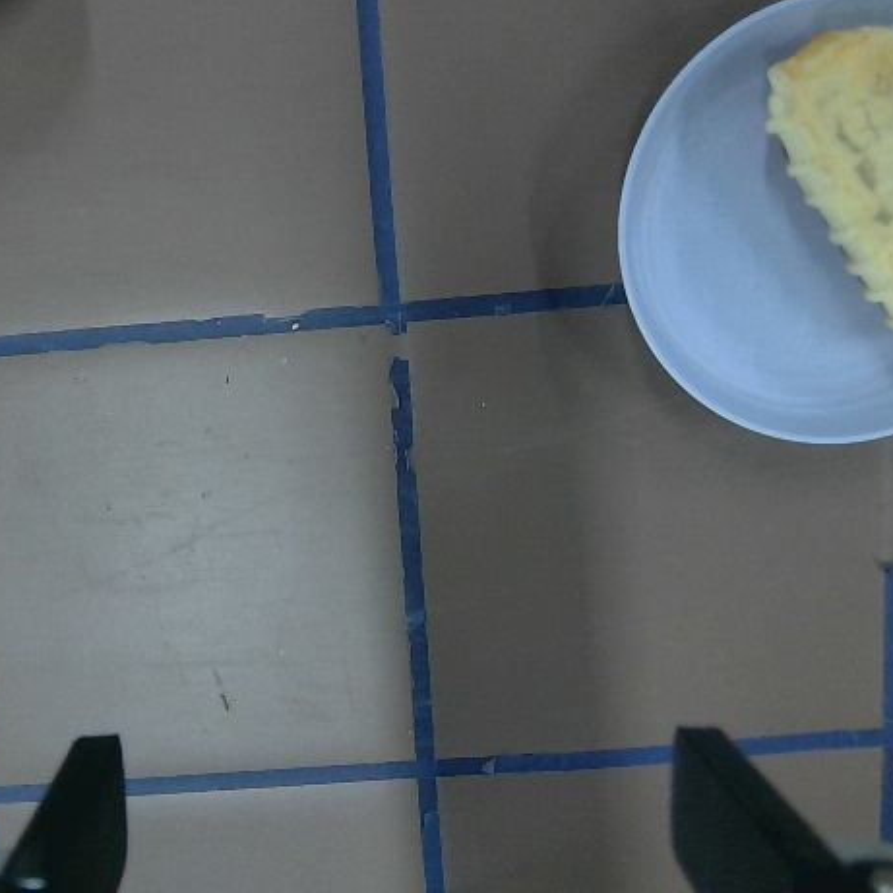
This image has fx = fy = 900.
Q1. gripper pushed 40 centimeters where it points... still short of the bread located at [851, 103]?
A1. no

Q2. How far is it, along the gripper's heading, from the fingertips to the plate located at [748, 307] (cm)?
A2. Approx. 28.1 centimeters.

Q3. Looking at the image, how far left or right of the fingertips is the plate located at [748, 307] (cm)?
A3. Something like 18.9 centimeters to the right.

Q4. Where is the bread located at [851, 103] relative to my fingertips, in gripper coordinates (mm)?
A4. Go 207 millimeters to the right, 169 millimeters up and 236 millimeters forward.

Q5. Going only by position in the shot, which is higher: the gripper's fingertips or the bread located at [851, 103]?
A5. In the shot, the bread located at [851, 103] appears higher than the gripper's fingertips.

